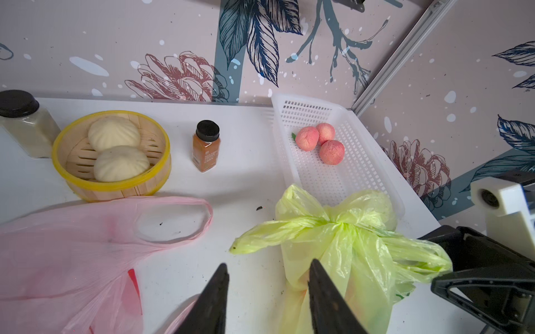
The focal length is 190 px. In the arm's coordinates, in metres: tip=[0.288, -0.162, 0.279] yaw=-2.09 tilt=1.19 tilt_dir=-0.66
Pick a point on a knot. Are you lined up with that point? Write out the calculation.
Knot: pixel (336, 223)
Where the gripper would land if lowered vertically: (208, 311)
Error right in the picture ≈ 0.099 m
Error up in the picture ≈ 0.060 m
Picture right, in the arm's axes = (cos(yaw), sin(yaw)) = (cos(-2.09), sin(-2.09)) = (-0.496, -0.868)
Picture up, in the arm's axes = (-sin(yaw), cos(yaw)) = (0.868, -0.496)
Move = error right * picture right + error up * picture up = 0.099 * (-0.496, -0.868) + 0.060 * (0.868, -0.496) = (0.003, -0.116) m
New position = tip + move = (0.288, -0.162) + (0.003, -0.116) = (0.291, -0.278) m
Length of the move = sqrt(0.003^2 + (-0.116)^2) = 0.116 m
Lined up (within 0.02 m)? 0.116 >= 0.02, so no
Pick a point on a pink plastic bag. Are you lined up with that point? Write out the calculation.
Pink plastic bag: pixel (72, 246)
Where the gripper would land if lowered vertically: (208, 311)
Error right in the picture ≈ -0.202 m
Error up in the picture ≈ 0.064 m
Picture right, in the arm's axes = (cos(yaw), sin(yaw)) = (cos(-2.09), sin(-2.09)) = (-0.496, -0.868)
Picture up, in the arm's axes = (-sin(yaw), cos(yaw)) = (0.868, -0.496)
Move = error right * picture right + error up * picture up = -0.202 * (-0.496, -0.868) + 0.064 * (0.868, -0.496) = (0.156, 0.144) m
New position = tip + move = (0.288, -0.162) + (0.156, 0.144) = (0.444, -0.018) m
Length of the move = sqrt(0.156^2 + 0.144^2) = 0.212 m
Lined up (within 0.02 m)? 0.212 >= 0.02, so no
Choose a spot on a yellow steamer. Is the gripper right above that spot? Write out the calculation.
Yellow steamer: pixel (115, 189)
Where the gripper would land if lowered vertically: (208, 311)
Error right in the picture ≈ -0.172 m
Error up in the picture ≈ 0.136 m
Picture right, in the arm's axes = (cos(yaw), sin(yaw)) = (cos(-2.09), sin(-2.09)) = (-0.496, -0.868)
Picture up, in the arm's axes = (-sin(yaw), cos(yaw)) = (0.868, -0.496)
Move = error right * picture right + error up * picture up = -0.172 * (-0.496, -0.868) + 0.136 * (0.868, -0.496) = (0.203, 0.082) m
New position = tip + move = (0.288, -0.162) + (0.203, 0.082) = (0.491, -0.080) m
Length of the move = sqrt(0.203^2 + 0.082^2) = 0.219 m
Lined up (within 0.02 m)? 0.219 >= 0.02, so no
